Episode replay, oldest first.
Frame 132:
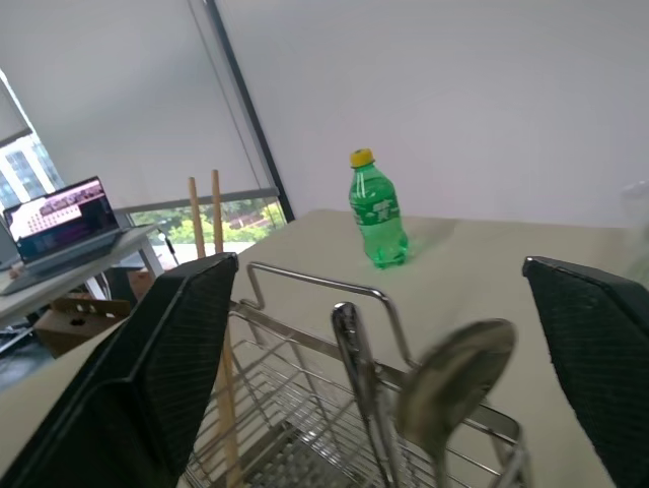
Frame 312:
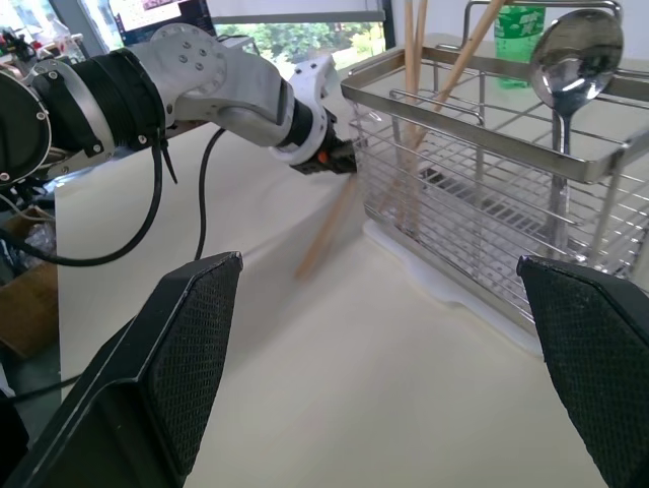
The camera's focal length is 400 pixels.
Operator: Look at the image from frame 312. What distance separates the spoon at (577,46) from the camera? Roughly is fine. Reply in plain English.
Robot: Depth: 0.2 m.
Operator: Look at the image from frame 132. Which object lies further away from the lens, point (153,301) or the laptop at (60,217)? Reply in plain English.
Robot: Farther: the laptop at (60,217)
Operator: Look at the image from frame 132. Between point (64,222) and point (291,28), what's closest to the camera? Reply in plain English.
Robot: Should be point (291,28).
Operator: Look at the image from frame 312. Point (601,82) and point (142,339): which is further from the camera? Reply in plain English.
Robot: Point (601,82) lies farther out.
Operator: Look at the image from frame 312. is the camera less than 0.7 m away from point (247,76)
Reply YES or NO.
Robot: YES
